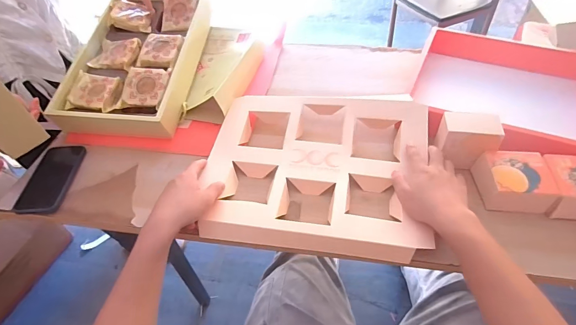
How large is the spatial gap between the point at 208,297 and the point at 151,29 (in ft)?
2.807

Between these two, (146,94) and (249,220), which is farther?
(146,94)

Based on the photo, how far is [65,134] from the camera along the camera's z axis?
28.11 inches

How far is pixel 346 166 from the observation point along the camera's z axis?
600 millimetres

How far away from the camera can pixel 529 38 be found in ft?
4.669

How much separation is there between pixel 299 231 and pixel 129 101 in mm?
425

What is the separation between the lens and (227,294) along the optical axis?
4.016ft

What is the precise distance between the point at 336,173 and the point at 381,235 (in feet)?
0.441

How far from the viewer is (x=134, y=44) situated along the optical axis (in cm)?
75.9

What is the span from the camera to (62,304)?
125.1 cm

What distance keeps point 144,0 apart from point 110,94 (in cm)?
22.9

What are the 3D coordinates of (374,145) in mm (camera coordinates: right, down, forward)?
(163, -33, 648)

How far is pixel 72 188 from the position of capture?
2.061 feet

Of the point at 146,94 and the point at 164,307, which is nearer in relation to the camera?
the point at 146,94

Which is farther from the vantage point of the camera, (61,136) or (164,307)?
(164,307)

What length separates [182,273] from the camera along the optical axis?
102.8cm

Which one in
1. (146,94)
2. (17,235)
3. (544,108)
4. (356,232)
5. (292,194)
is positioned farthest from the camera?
(17,235)

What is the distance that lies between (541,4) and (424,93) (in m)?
1.639

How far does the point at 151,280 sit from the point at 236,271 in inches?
33.54

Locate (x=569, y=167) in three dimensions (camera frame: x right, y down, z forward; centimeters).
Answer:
(43.5, 0.7, 53.2)

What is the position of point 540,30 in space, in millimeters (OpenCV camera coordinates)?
(1039, -543, 1411)

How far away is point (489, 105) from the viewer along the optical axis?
0.879 m

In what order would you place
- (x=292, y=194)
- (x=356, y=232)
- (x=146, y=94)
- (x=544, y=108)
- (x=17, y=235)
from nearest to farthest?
(x=356, y=232) → (x=292, y=194) → (x=146, y=94) → (x=544, y=108) → (x=17, y=235)
